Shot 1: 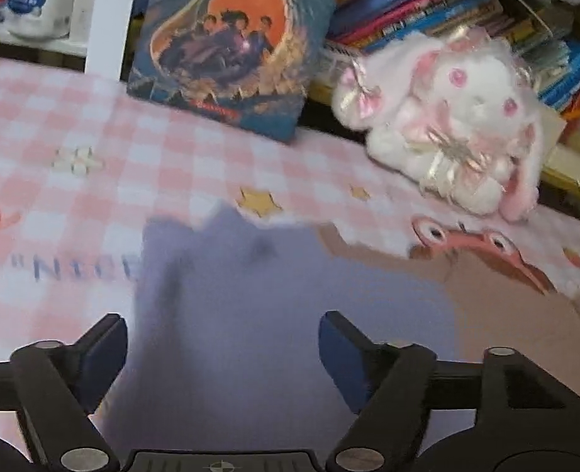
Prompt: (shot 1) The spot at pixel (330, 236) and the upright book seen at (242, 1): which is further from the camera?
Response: the upright book seen at (242, 1)

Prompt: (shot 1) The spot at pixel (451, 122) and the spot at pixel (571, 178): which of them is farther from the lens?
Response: the spot at pixel (571, 178)

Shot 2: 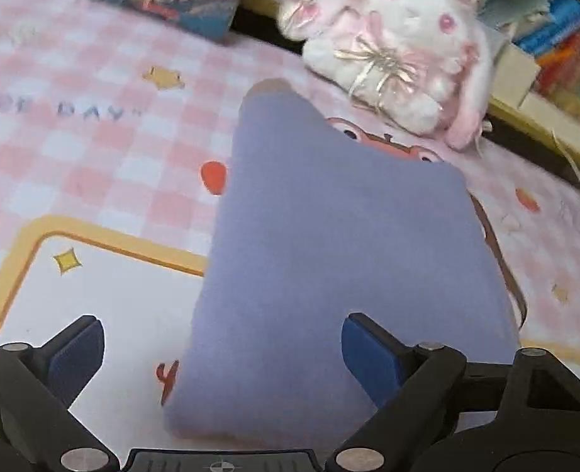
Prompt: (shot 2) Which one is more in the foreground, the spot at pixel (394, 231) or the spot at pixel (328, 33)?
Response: the spot at pixel (394, 231)

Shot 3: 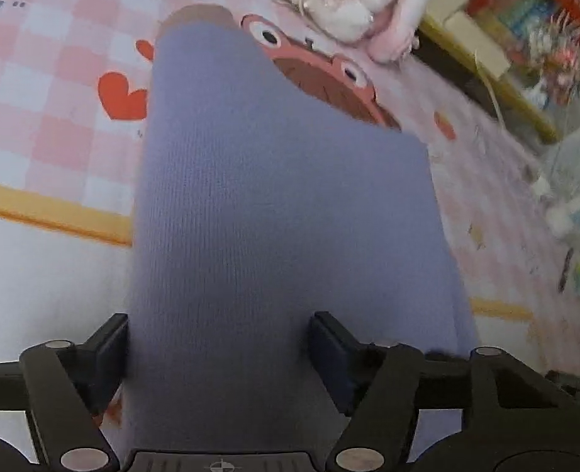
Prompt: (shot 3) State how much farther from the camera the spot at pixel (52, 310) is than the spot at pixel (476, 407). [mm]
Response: 81mm

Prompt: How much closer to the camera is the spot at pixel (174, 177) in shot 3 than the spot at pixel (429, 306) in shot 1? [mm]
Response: 140mm

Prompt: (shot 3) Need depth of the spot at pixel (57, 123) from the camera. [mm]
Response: 192mm

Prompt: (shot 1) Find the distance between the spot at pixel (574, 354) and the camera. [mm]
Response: 325mm

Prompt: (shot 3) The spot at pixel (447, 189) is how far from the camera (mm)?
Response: 408mm

